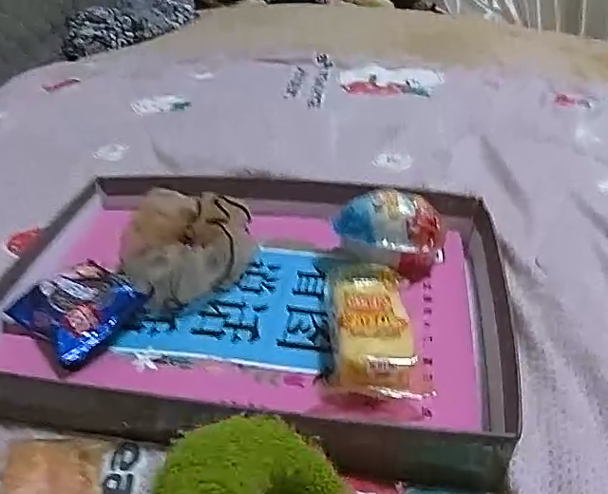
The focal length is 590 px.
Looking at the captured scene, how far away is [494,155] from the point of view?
0.534m

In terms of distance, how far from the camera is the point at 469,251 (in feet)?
1.313

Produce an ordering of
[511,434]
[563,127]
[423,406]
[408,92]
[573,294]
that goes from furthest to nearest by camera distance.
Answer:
1. [408,92]
2. [563,127]
3. [573,294]
4. [423,406]
5. [511,434]

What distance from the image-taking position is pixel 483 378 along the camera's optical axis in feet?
0.977

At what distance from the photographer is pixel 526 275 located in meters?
0.380

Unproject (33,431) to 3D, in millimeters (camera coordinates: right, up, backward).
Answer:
(-140, -94, -270)

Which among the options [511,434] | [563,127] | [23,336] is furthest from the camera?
[563,127]

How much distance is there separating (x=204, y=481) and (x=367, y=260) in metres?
0.289

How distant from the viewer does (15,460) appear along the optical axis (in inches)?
8.83

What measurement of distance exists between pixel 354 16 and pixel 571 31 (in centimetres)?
150.2

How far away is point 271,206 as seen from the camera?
44.9 centimetres

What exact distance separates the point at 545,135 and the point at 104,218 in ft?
1.536

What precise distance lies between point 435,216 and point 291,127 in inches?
10.37

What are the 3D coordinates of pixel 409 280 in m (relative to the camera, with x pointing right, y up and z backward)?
(0.069, -0.020, -0.377)

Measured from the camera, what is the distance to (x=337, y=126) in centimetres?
60.1

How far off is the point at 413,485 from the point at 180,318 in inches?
6.79

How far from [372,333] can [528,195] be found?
0.849 feet

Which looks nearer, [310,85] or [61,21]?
[310,85]

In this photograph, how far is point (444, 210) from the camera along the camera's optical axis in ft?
1.399

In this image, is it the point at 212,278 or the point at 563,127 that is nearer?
the point at 212,278

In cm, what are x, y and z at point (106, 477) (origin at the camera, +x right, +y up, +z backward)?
(-9.2, -10.8, -24.8)

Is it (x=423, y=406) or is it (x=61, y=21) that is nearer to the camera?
(x=423, y=406)

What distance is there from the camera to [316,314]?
348mm
